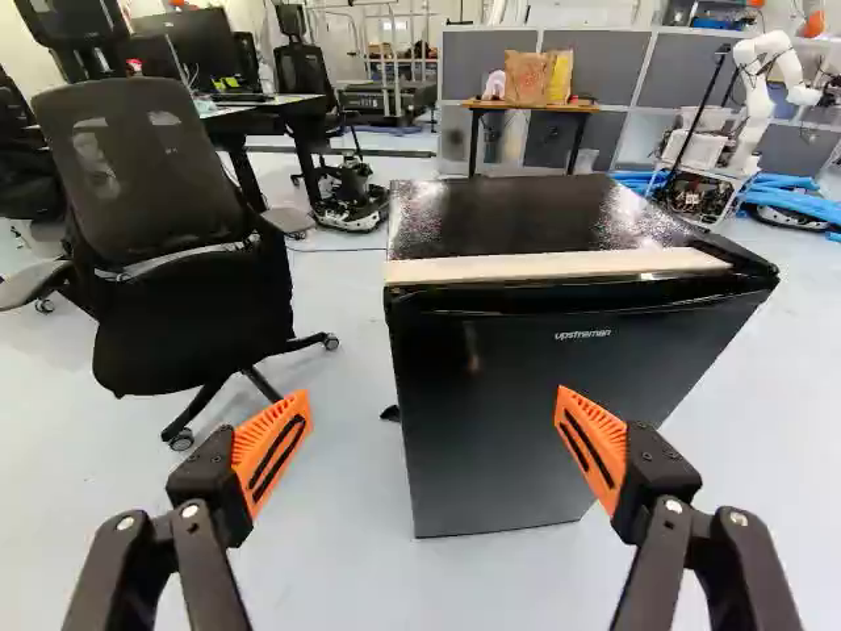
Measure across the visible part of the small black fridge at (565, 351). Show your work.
True size ≈ 44.6 cm
Edges: (393, 360), (727, 343)
Apparent size = √((727 − 393)² + (360 − 343)²) = 334 px
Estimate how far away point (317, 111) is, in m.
1.813
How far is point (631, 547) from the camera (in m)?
0.804
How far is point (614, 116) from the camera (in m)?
2.603
